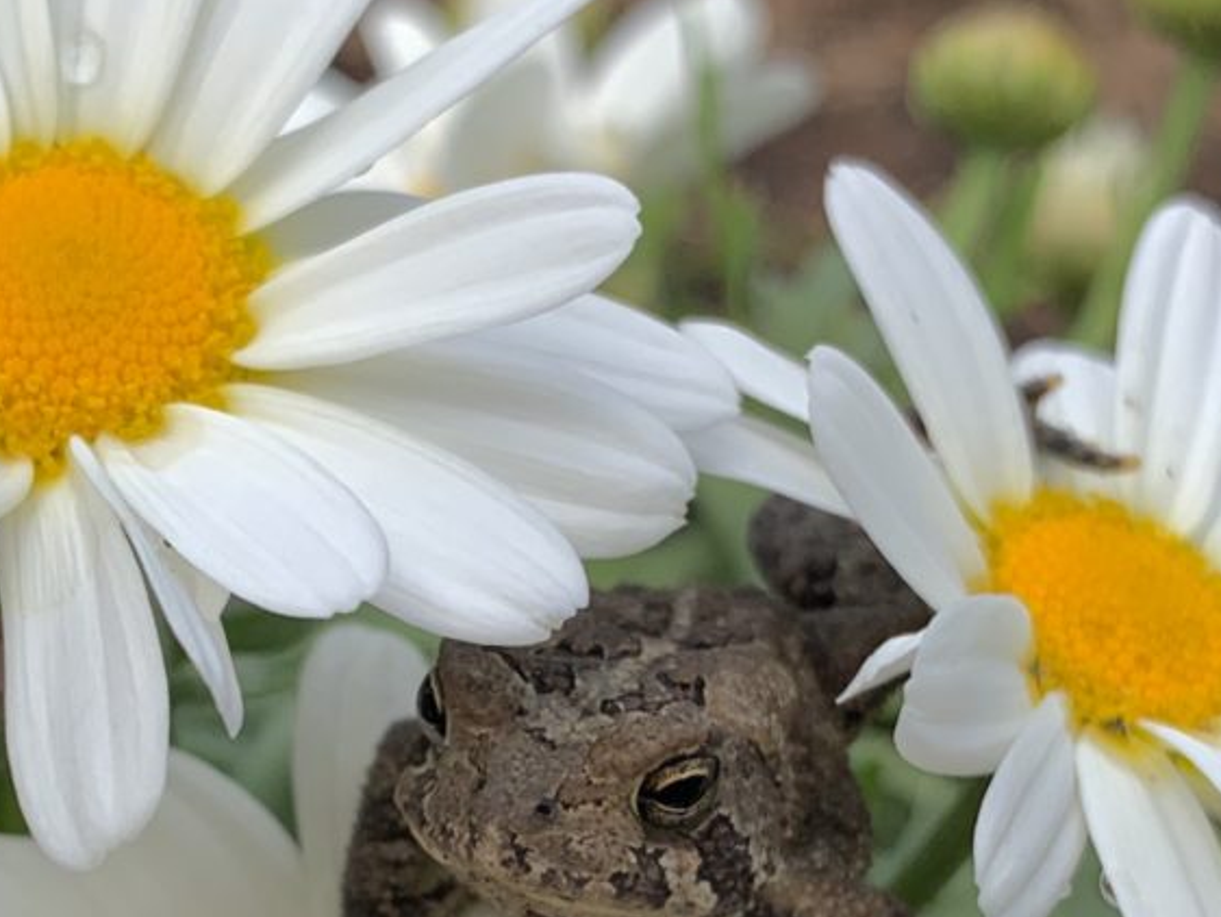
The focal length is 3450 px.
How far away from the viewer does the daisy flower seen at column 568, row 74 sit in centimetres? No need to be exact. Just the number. 22
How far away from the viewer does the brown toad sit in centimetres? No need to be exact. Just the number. 14
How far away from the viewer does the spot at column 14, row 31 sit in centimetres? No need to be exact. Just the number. 14
